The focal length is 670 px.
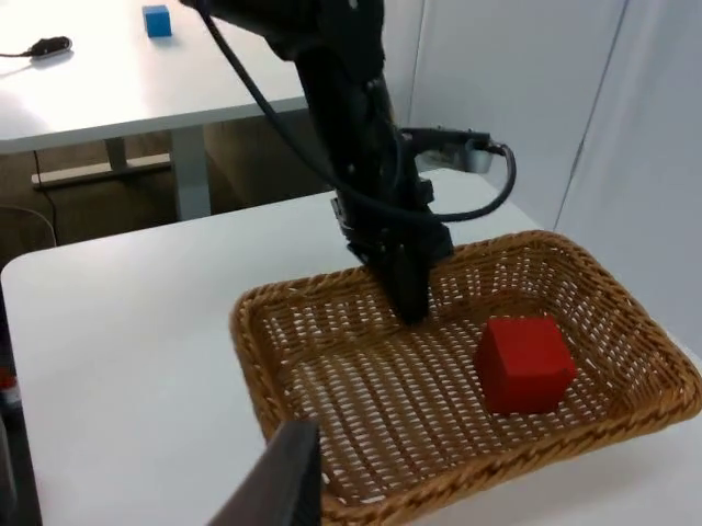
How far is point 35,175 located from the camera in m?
2.295

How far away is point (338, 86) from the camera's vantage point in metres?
0.437

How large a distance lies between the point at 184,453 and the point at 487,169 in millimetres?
368

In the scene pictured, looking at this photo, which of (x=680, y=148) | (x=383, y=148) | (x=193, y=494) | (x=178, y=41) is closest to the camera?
(x=383, y=148)

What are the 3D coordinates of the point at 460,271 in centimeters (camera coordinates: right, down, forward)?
(9.6, -0.9, 58.0)

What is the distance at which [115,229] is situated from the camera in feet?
6.935

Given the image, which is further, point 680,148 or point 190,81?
point 190,81

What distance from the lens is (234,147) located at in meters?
2.220

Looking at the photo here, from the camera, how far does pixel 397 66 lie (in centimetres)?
117.4

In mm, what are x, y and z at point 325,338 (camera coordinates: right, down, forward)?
(-23, 53, 630)

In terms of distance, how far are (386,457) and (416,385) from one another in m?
0.064

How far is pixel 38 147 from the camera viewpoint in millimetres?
1045

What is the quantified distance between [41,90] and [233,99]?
1.053ft

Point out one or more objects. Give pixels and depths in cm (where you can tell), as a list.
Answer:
- basket (264, 373)
- blue block (157, 20): 136.4 cm
- cube (525, 364)

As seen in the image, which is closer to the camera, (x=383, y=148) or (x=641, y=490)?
(x=383, y=148)

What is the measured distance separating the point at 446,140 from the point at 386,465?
0.849ft

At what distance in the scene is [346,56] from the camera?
0.425m

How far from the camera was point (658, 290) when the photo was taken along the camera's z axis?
796 mm
